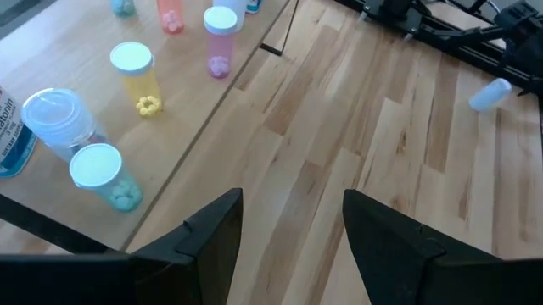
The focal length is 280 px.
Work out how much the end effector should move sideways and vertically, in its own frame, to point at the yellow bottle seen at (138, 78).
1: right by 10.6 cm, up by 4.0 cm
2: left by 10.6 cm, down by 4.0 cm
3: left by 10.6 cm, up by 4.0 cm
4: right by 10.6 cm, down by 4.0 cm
3: left by 10.6 cm, up by 4.0 cm
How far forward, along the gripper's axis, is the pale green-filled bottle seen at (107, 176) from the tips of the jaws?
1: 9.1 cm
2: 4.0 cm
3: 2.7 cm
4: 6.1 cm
2: 4.0 cm
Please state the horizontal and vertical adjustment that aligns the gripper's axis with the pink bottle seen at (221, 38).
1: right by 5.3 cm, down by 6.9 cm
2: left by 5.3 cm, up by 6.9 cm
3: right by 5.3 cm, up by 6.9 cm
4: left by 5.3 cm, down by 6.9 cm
2: left by 5.3 cm, up by 6.9 cm
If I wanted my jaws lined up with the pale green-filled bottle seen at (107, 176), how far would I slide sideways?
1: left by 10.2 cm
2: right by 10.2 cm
1: left by 10.2 cm
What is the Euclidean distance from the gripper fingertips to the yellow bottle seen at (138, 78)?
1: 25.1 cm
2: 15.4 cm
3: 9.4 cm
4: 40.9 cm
2: 15.4 cm
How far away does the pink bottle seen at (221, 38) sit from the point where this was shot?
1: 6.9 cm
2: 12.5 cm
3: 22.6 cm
3: 22.6 cm
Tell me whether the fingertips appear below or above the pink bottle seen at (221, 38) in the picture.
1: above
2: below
2: below
